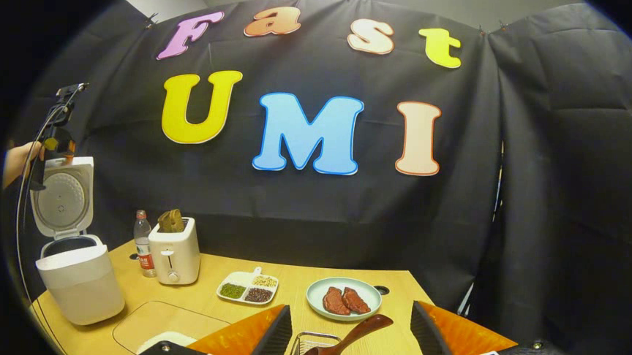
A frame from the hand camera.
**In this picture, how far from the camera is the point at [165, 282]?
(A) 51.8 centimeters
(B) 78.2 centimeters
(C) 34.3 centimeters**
A

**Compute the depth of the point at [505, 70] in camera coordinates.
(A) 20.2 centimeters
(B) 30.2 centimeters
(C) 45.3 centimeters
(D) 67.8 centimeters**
D

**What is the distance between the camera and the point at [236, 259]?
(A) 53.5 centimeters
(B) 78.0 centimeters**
B

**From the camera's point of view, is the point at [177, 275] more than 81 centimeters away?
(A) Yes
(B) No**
B

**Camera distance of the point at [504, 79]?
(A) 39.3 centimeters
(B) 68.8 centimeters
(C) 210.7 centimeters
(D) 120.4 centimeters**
B

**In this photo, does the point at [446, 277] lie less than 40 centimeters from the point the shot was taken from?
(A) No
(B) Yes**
A

